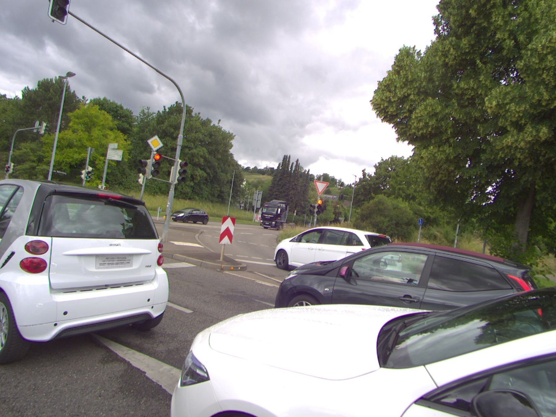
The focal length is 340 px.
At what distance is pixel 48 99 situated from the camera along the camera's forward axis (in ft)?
160

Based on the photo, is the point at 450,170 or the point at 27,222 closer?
the point at 27,222

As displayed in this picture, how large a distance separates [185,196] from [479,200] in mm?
51952

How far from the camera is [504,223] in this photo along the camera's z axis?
12083 mm

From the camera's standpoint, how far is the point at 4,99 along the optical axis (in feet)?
188

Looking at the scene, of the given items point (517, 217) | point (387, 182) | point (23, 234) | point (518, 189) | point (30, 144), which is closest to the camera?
point (23, 234)

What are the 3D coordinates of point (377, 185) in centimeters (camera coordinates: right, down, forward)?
(1274, -285, 4369)

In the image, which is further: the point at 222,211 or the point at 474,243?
the point at 222,211

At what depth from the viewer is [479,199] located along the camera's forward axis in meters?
10.8

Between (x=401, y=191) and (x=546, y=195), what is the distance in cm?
2559

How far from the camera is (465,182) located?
11.4 metres

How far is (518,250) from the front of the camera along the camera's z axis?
10.5 metres

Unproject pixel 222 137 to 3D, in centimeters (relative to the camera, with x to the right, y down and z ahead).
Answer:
(-1008, -1232, 6259)

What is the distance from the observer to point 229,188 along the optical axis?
213 feet

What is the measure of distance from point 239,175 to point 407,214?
4956cm

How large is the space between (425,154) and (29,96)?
2204 inches

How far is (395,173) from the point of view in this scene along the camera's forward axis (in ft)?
139

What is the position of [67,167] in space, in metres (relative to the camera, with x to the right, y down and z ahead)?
(-28.03, -5.27, 46.26)

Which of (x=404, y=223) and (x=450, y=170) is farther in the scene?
(x=404, y=223)

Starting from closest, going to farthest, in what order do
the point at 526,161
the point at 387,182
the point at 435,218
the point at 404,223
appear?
the point at 526,161
the point at 404,223
the point at 435,218
the point at 387,182

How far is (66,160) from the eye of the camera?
45.5 metres

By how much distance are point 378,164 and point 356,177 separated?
4622mm

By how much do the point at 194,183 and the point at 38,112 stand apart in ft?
76.8
